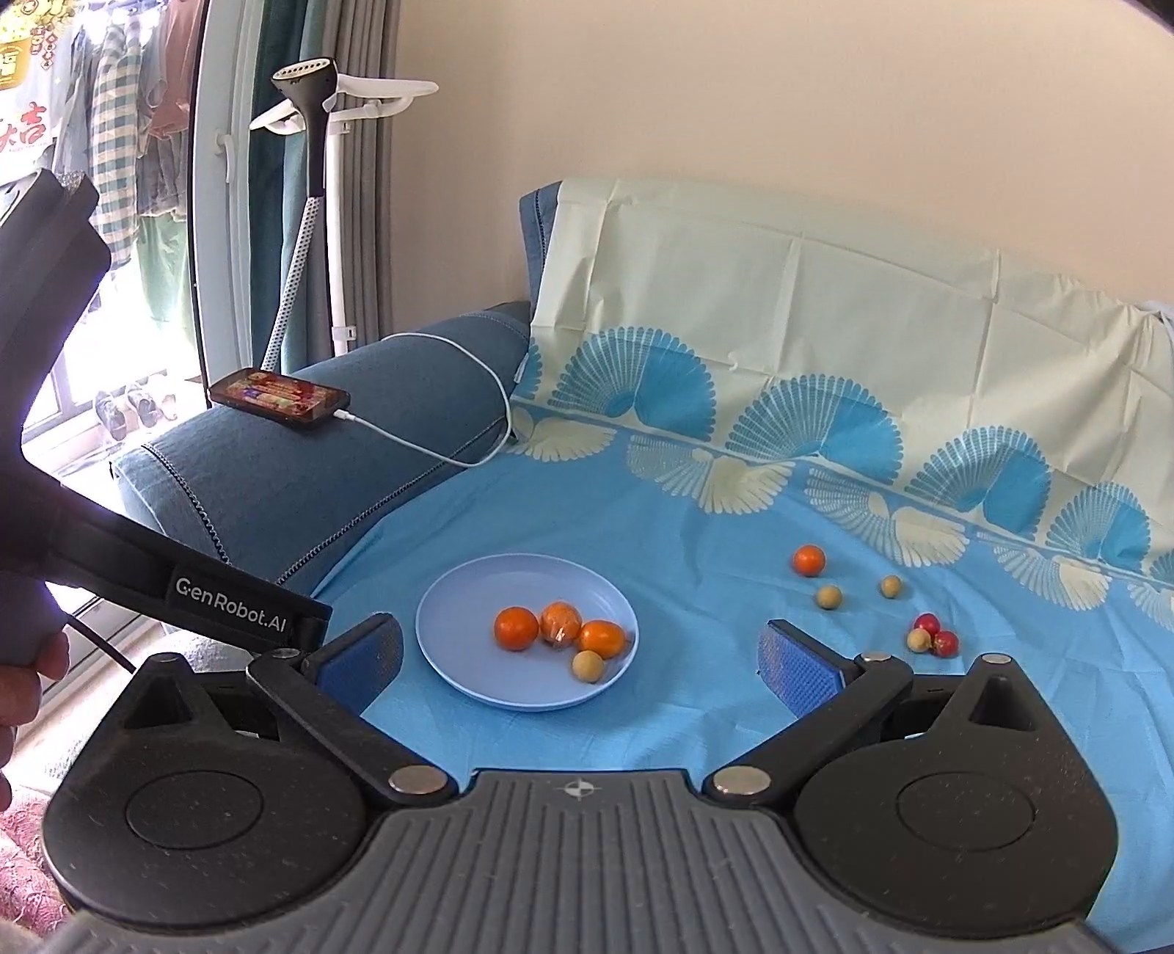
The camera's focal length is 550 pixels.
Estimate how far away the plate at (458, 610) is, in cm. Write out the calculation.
True size ≈ 20.0 cm
Edge pixels: (416, 632), (637, 632)
Size in the image = 637 - 416 = 221 px
Distance = focal length · true size / size in the image = 550 · 20.0 / 221 = 49.8 cm
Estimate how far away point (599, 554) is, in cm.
62.3
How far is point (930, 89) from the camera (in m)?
0.611
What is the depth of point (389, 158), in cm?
104.8
